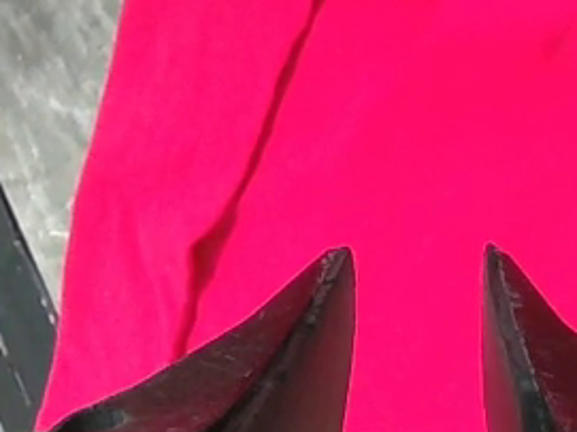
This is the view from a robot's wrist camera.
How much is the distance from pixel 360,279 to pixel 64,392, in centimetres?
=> 25.2 centimetres
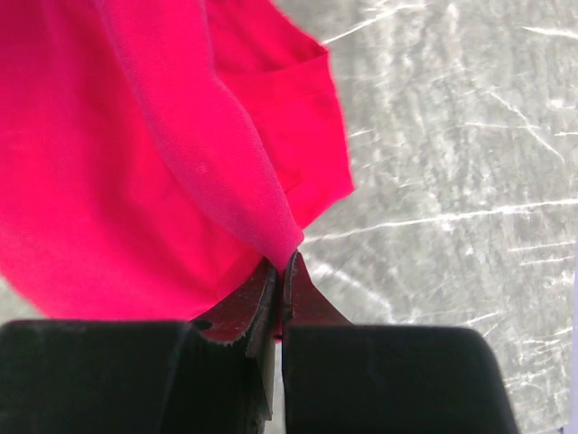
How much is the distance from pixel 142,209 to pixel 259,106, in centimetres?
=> 9.3 centimetres
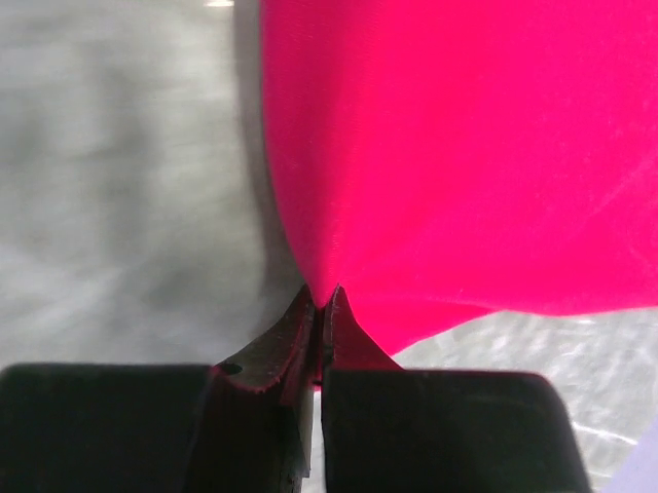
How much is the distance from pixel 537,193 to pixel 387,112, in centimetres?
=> 8.4 centimetres
